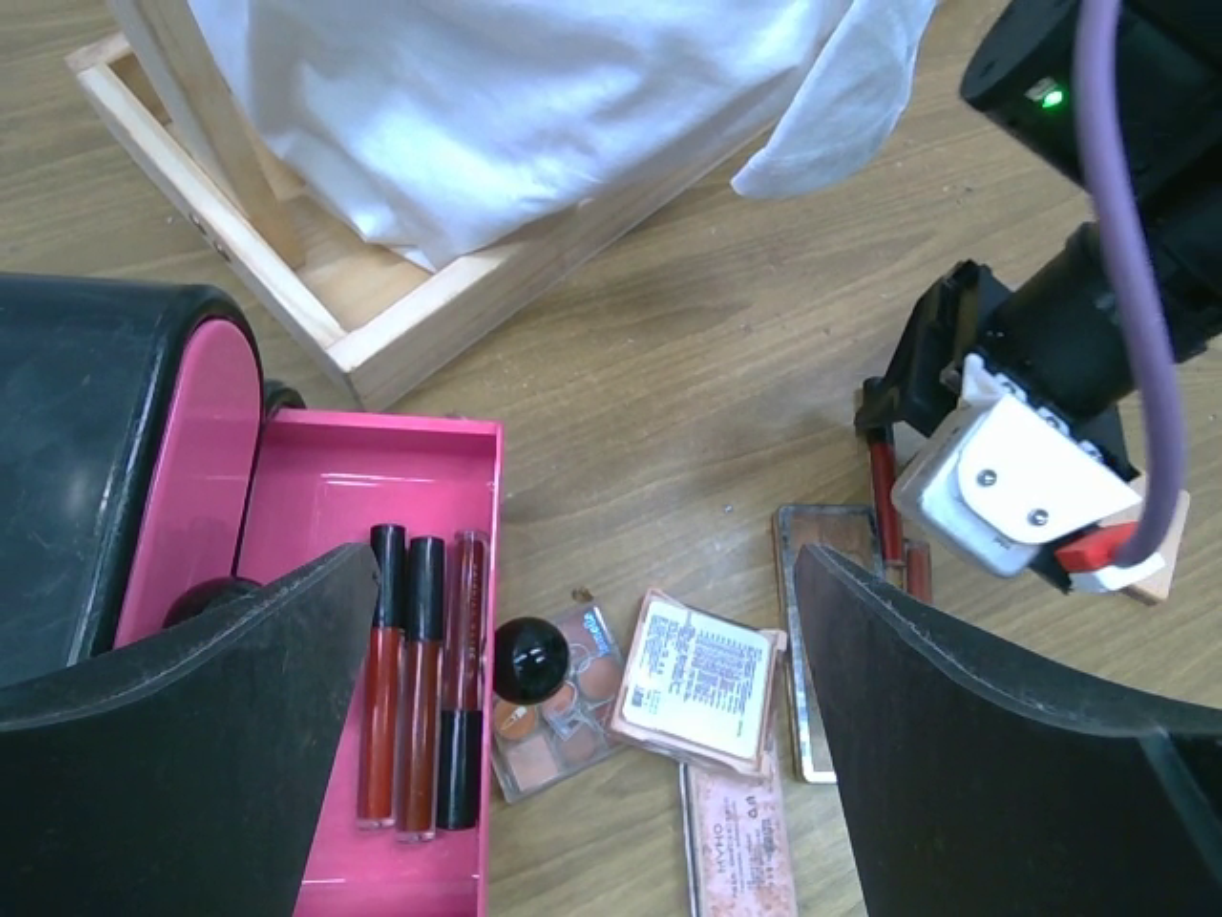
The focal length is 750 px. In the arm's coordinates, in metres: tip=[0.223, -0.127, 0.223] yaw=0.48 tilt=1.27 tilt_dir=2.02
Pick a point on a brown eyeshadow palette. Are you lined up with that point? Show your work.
Brown eyeshadow palette: at (545, 744)
Spot straight below the gripper: (564, 653)
Error right in the picture ≈ -0.005 m
Error up in the picture ≈ -0.027 m
Picture right, in the arm's axes = (cos(yaw), sin(yaw)) = (cos(0.48), sin(0.48)) = (0.887, 0.462)
Picture up, in the arm's axes = (-sin(yaw), cos(yaw)) = (-0.462, 0.887)
Move = error right × picture right + error up × picture up = -0.005 × (0.887, 0.462) + (-0.027) × (-0.462, 0.887) = (0.008, -0.026) m
Goal = tip + move = (0.223, -0.127) + (0.008, -0.026) = (0.231, -0.153) m
Length of the move = √(0.008² + (-0.026)²) = 0.027 m
Lined up (within 0.02 m)? 0.027 ≥ 0.02, so no
